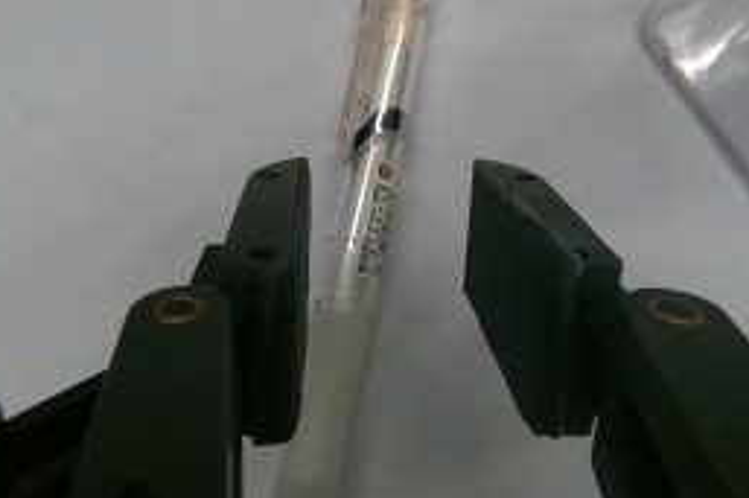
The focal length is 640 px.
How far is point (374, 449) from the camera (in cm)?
11.8
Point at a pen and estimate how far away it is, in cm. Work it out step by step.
Pixel: (386, 39)
Opposite edges: (332, 232), (386, 241)
Size in pixels = sqrt((386 - 332)^2 + (241 - 232)^2) = 55 px
Physical size: about 1.1 cm
Depth = focal length * physical size / size in pixels = 640 * 1.1 / 55 = 12.8 cm
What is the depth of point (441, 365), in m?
0.121
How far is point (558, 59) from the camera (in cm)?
13.9
